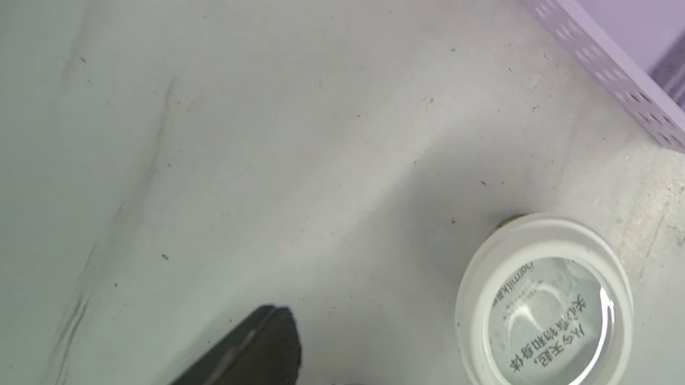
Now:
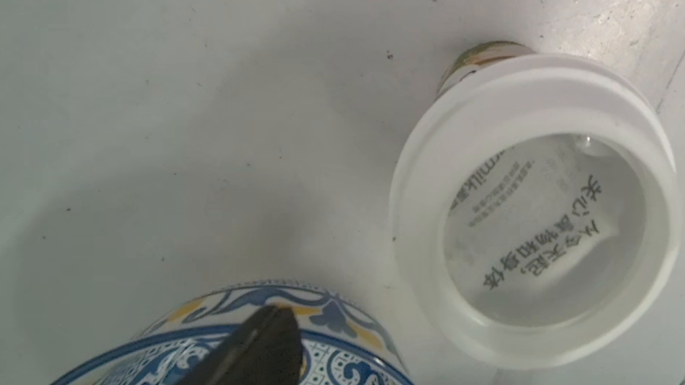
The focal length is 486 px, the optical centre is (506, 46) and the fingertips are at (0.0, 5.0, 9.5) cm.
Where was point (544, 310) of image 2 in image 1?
out of view
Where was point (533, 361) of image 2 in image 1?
out of view
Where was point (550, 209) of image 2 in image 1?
[553, 314]
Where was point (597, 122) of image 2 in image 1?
[581, 254]
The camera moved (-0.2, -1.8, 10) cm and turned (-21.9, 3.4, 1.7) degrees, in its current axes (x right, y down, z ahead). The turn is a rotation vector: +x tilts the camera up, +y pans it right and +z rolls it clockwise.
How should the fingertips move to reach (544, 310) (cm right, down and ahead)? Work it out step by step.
Same point in image 1: out of view, so can't triangulate
Estimated depth ≈ 12.5 cm
Right of the camera ≈ 1.0 cm
Down from the camera ≈ 6.4 cm
From the fingertips = (right, down, depth) - fingertips = (1.0, 6.4, 12.5) - (0.0, 5.0, 9.5) = (1.0, 1.4, 3.0) cm
If I closed now, would that point be between the fingertips? no
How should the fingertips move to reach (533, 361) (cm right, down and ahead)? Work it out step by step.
Same point in image 1: out of view, so can't triangulate
Estimated depth ≈ 12.0 cm
Right of the camera ≈ 0.7 cm
Down from the camera ≈ 7.3 cm
From the fingertips = (right, down, depth) - fingertips = (0.7, 7.3, 12.0) - (0.0, 5.0, 9.5) = (0.7, 2.3, 2.5) cm
If I closed now, would that point be between the fingertips? no
